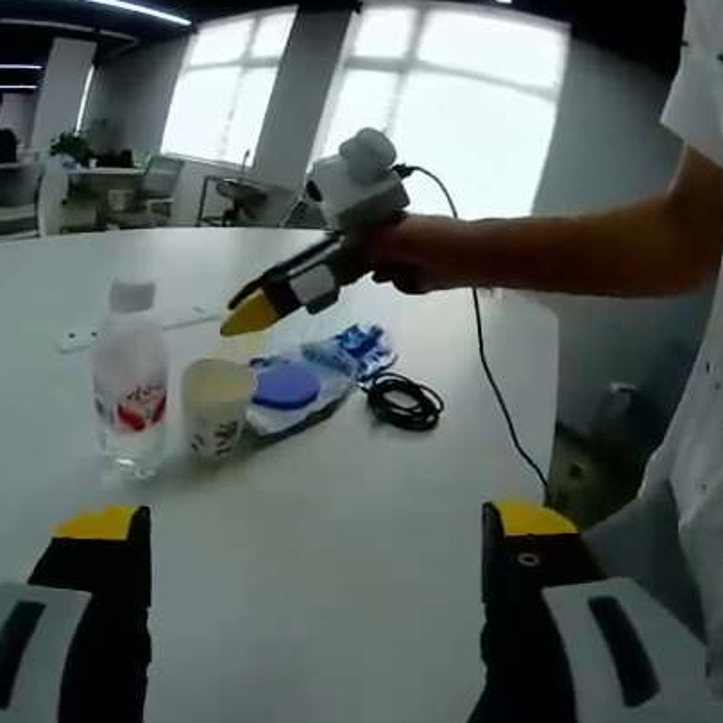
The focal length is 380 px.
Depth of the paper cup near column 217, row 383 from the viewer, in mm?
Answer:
328 mm
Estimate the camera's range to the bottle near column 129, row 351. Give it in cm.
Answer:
23.7 cm
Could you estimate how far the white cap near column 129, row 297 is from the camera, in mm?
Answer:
226 mm
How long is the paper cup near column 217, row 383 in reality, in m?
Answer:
0.093 m
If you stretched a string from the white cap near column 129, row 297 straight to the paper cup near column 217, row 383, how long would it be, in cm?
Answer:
12.7 cm
